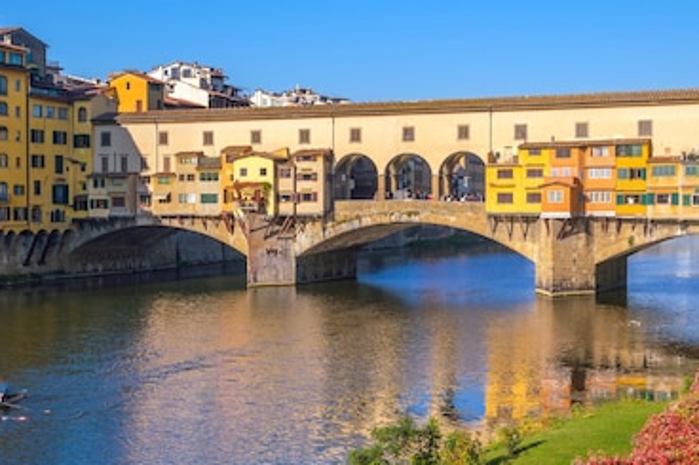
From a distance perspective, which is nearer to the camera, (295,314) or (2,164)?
(295,314)

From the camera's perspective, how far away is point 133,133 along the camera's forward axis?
7643 cm

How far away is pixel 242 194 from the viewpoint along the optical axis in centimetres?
7074

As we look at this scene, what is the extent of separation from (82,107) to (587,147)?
3641 cm

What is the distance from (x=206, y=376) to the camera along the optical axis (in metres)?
38.5

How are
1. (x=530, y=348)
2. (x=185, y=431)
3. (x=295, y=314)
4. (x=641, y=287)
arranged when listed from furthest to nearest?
(x=641, y=287) → (x=295, y=314) → (x=530, y=348) → (x=185, y=431)

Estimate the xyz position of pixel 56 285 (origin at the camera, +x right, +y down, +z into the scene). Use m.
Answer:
(-19.48, 3.52, 70.26)

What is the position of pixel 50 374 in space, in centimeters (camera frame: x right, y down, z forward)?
(-1088, 518, 3837)

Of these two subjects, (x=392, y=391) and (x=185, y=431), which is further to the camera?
(x=392, y=391)

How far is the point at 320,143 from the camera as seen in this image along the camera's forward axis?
7078 centimetres

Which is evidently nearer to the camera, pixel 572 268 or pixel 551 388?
pixel 551 388

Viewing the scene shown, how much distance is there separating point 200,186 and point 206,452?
153 feet

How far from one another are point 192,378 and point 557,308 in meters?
24.6

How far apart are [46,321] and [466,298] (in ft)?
78.9

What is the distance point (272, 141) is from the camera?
72.6m

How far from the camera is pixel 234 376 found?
126ft

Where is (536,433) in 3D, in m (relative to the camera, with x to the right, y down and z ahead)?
(4.64, 5.00, 26.71)

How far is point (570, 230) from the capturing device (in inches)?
2413

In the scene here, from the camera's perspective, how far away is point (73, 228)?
76.0 metres

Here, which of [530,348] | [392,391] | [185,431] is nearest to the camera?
[185,431]

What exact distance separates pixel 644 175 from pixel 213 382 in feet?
104

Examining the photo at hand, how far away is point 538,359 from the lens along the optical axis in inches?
1630

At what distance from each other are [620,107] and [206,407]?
3669 centimetres
